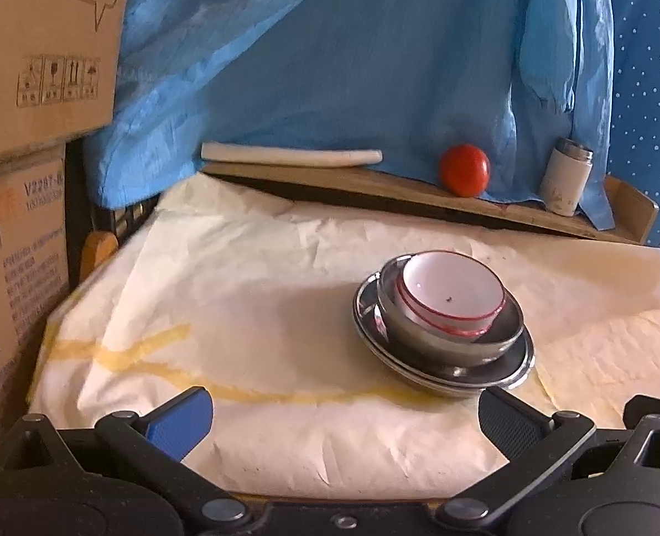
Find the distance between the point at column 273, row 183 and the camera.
That's 53.5 cm.
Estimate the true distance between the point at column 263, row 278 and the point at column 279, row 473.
They're about 22.4 cm apart.
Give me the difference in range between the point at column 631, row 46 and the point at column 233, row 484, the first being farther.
Roughly 25.5 cm farther from the camera.
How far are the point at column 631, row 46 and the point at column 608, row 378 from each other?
Approximately 52.7 cm.
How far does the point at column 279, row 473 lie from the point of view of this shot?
It's 21.6 cm away.
